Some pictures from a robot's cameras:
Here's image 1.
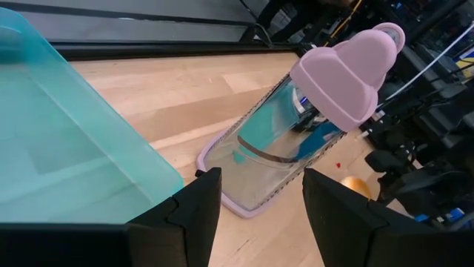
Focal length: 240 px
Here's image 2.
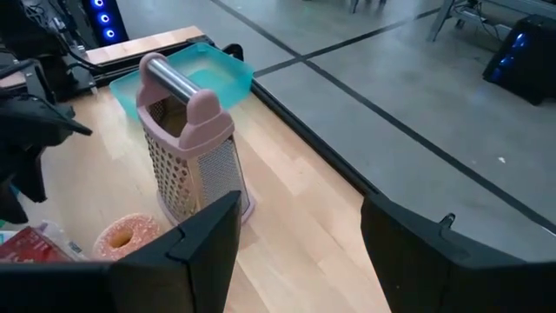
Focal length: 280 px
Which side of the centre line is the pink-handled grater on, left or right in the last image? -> Left
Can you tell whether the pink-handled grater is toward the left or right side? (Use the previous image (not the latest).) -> Right
